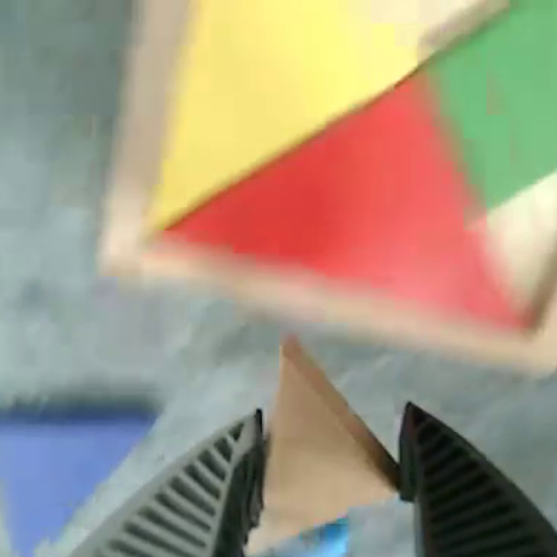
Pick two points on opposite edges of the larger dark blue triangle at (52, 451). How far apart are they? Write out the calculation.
True size ~ 3.4 cm
Opposite edges: (6, 410), (94, 488)
Apparent size = sqrt((94 - 6)**2 + (488 - 410)**2) = 118 px
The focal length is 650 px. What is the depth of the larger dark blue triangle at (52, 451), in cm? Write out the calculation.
Depth = focal length * true size / apparent size = 650 * 3.4 / 118 = 18.7 cm
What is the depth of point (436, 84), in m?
0.15
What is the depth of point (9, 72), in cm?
14.6
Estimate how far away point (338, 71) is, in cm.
14.7
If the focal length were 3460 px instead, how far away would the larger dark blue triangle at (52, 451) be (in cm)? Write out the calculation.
Depth = focal length * true size / apparent size = 3460 * 3.4 / 118 = 99.7 cm
